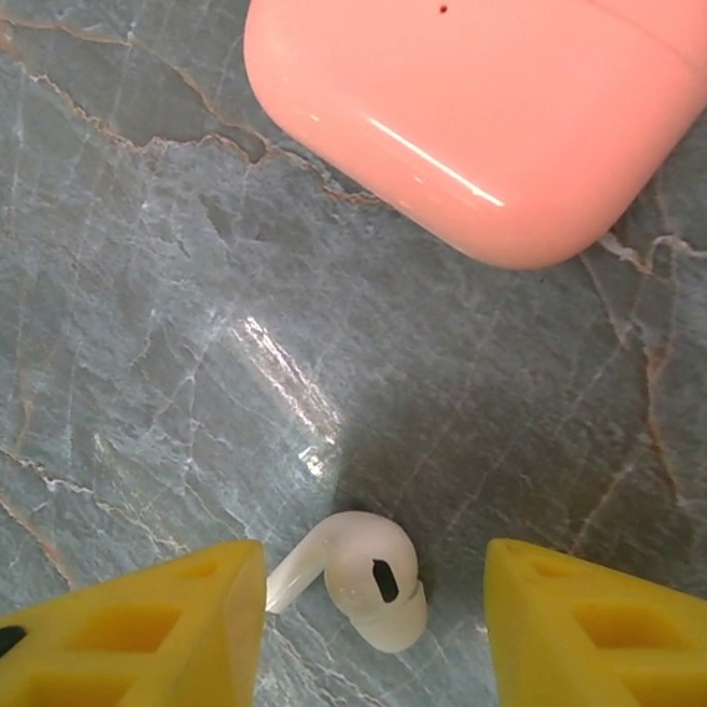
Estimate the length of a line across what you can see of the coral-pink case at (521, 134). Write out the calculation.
Actual span ≈ 5.2 cm
Edge pixels: (289, 134), (684, 134)
Span in the image = 684 − 289 = 395 px
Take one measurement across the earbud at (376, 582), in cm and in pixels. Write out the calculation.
Actual span ≈ 2.4 cm
Edge pixels: (291, 552), (425, 599)
Span in the image = √((425 − 291)² + (599 − 552)²) = 142 px
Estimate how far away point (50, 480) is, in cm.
12.7
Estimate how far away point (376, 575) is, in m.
0.09
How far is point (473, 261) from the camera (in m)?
0.09
